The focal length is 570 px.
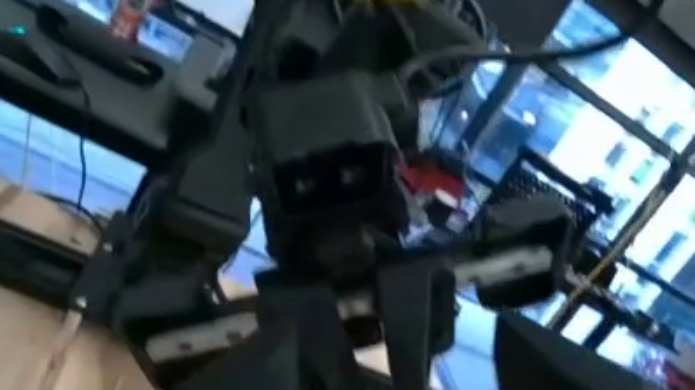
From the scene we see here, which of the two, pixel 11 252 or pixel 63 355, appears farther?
pixel 11 252

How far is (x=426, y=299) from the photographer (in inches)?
8.01

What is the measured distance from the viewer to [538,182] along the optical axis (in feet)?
7.254

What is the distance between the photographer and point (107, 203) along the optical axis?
67.4 centimetres

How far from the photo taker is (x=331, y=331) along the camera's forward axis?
0.198m

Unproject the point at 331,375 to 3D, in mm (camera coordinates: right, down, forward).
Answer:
(-5, 62, 190)

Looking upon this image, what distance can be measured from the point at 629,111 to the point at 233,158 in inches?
152.83

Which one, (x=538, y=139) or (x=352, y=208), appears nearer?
(x=352, y=208)

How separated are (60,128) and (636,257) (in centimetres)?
438.3

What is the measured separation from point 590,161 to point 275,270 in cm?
403.7

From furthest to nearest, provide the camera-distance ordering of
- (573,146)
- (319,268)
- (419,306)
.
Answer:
(573,146)
(319,268)
(419,306)

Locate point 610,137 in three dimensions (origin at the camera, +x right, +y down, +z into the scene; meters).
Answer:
(1.758, -0.380, 3.845)

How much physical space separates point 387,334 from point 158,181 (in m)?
0.367

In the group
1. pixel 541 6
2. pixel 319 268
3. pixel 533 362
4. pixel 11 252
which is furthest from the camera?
pixel 541 6

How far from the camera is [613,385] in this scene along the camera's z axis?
7.2cm

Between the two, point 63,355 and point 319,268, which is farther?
point 63,355

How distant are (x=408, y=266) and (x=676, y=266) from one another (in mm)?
4841

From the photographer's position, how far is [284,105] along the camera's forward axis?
0.680 ft

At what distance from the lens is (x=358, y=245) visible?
22.7 cm

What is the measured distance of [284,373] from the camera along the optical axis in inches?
3.35

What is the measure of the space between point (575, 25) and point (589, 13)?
0.106 metres

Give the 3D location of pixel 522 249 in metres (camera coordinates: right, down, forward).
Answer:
(0.072, 0.023, 0.232)

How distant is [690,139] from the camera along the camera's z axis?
3.893m
